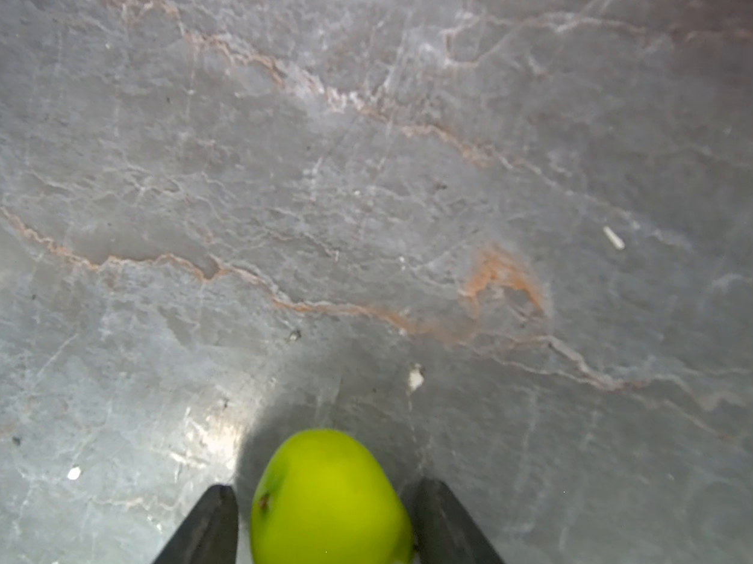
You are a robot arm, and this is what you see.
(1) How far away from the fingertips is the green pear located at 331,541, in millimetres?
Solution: ~15 millimetres.
